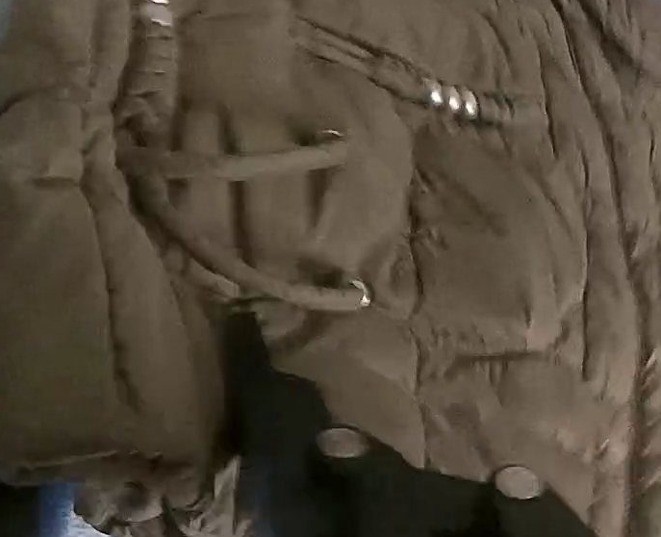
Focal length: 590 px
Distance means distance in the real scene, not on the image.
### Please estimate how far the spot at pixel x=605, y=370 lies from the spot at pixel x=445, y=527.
About 6.7 inches.

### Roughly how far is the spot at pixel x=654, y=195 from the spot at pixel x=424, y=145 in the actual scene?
About 7.4 inches.

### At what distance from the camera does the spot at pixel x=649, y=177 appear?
About 11.8 inches.

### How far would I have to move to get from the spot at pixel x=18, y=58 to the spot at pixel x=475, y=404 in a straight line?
About 6.0 inches.

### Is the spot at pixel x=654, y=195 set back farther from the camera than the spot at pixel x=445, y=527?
Yes.

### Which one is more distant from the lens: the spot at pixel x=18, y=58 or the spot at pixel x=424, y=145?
The spot at pixel x=424, y=145.

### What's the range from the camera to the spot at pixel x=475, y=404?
About 6.8 inches.

